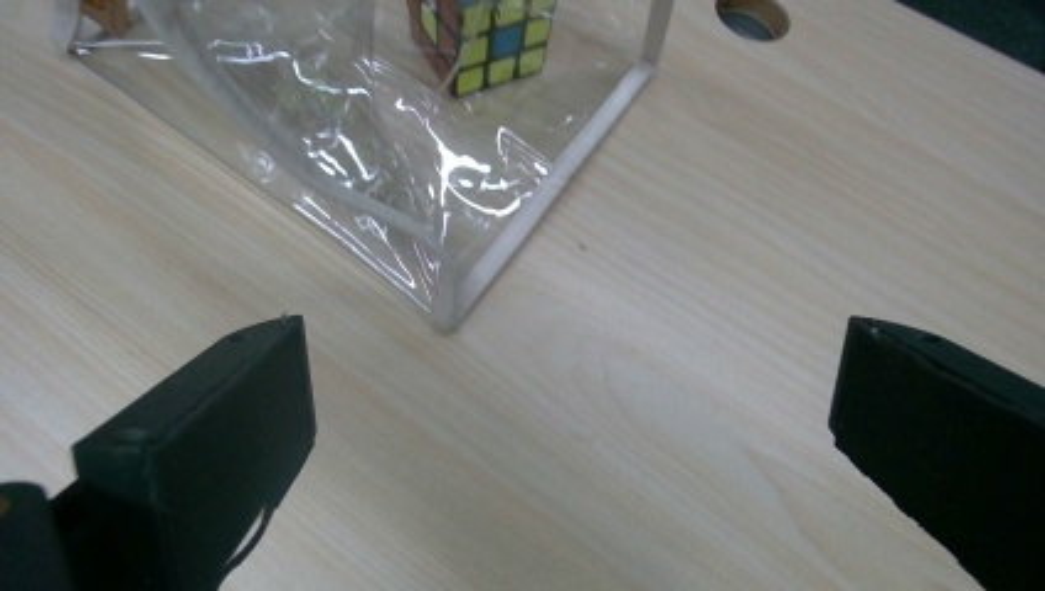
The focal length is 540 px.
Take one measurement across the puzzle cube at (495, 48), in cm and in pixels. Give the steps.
Physical size ≈ 6.5 cm
Edges: (422, 48), (545, 48)
Size in pixels = 545 - 422 = 123 px
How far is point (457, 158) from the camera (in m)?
0.269
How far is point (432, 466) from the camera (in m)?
0.209
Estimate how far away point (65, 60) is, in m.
0.269
